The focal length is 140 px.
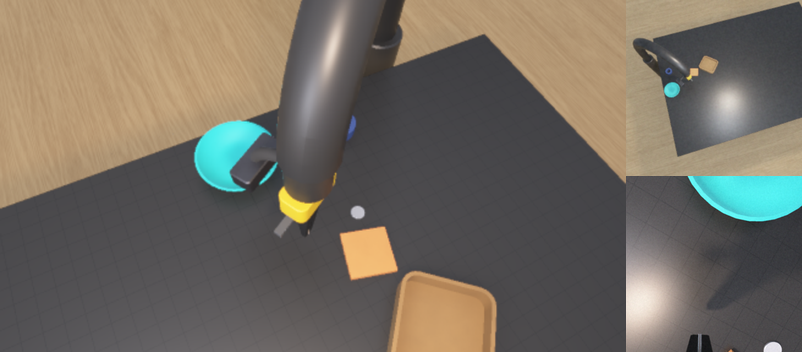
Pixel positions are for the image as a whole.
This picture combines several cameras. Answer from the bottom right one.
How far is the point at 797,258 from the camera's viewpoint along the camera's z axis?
0.505 feet

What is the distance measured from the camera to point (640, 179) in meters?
0.12

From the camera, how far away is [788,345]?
162 millimetres

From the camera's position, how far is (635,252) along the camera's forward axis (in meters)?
0.13

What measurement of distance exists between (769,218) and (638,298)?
14.0cm

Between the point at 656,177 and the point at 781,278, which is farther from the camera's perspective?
the point at 781,278

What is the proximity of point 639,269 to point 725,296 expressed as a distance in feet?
0.30

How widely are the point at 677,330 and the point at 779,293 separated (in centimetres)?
11.5

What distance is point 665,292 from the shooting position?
0.449ft

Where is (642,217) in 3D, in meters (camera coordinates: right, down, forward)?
(-0.068, -0.044, 0.127)

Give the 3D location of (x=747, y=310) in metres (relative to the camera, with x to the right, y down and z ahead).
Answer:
(0.036, 0.050, 0.151)

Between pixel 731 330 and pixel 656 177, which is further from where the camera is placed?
pixel 731 330

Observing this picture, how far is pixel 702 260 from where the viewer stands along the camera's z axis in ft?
0.46

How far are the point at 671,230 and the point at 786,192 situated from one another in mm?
111

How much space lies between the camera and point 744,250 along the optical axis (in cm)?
14.5

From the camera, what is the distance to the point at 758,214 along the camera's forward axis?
0.398 ft

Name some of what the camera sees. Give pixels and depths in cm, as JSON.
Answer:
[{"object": "coin", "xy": [772, 347], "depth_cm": 15.7}]
